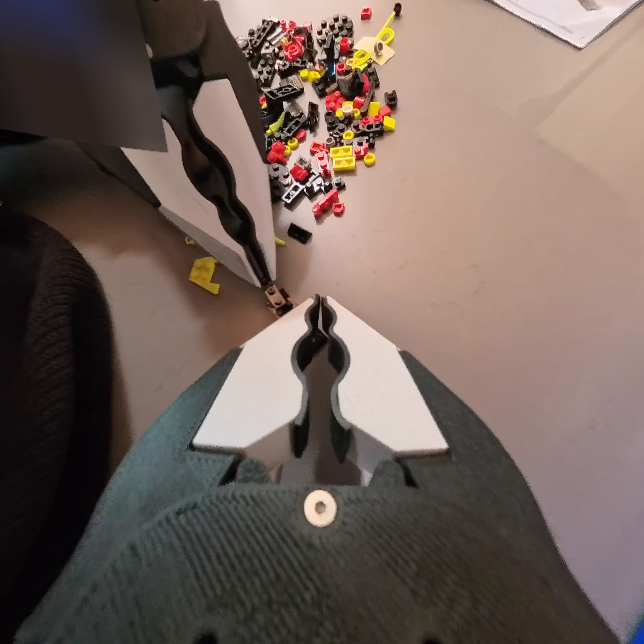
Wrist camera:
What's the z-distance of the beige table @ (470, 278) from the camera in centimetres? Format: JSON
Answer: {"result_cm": 16.5}
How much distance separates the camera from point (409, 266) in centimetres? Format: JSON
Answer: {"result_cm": 17.4}
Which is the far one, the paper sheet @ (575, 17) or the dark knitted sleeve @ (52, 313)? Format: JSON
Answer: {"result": "paper sheet"}
